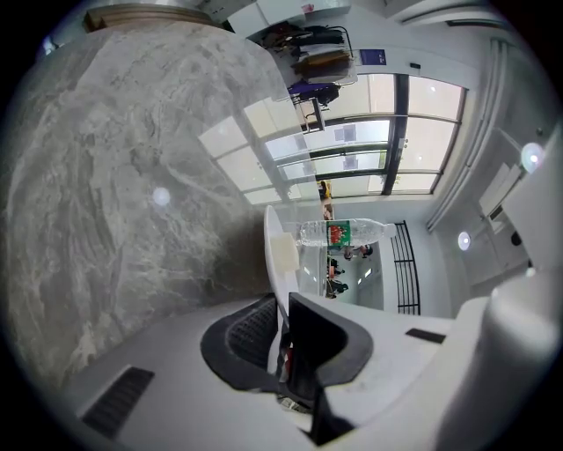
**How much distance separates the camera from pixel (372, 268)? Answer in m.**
Pixel (372, 268) sits about 4.744 m away.

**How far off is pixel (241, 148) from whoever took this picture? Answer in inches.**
Estimated at 5.4 in.

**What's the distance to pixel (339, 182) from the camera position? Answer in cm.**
Depth: 406.1 cm.

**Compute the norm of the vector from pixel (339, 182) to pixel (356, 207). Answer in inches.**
Roughly 44.0 in in a straight line.

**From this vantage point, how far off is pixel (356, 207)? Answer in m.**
About 4.336 m.

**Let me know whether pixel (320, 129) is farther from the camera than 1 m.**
yes

